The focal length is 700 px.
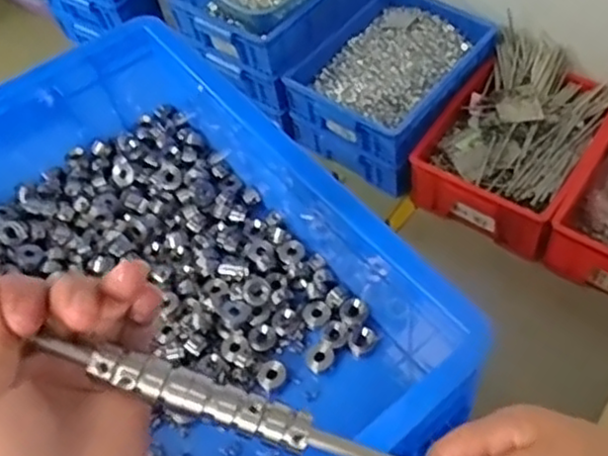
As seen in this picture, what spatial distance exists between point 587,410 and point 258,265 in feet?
3.842

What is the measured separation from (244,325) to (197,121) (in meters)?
0.206

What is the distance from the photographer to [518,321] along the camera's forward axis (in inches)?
57.60

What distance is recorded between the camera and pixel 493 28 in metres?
1.577

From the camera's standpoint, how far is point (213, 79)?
0.535m

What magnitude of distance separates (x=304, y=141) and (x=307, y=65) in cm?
18.6

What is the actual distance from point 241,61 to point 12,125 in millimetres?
1019

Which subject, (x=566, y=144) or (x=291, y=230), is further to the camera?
(x=566, y=144)

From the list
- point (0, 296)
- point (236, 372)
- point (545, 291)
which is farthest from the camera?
point (545, 291)

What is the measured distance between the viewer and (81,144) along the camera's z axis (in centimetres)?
62.3

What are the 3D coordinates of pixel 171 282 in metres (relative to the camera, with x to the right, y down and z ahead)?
(-0.099, 0.040, 0.539)

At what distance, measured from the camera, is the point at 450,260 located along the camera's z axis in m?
1.520

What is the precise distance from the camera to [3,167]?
59.5cm

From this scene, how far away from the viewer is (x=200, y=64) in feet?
1.762

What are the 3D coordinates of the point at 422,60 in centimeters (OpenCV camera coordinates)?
(27.3, -38.4, 156.8)

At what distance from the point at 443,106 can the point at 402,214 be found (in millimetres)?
260

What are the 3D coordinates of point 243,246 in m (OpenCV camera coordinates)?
(-0.046, 0.014, 0.549)

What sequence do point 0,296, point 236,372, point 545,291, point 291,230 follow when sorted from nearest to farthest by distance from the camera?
1. point 0,296
2. point 236,372
3. point 291,230
4. point 545,291

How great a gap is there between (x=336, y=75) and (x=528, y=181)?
0.498m

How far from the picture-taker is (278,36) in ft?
4.779

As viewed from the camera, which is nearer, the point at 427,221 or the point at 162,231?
the point at 162,231

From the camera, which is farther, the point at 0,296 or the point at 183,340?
the point at 183,340

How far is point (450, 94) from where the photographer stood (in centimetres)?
152.9
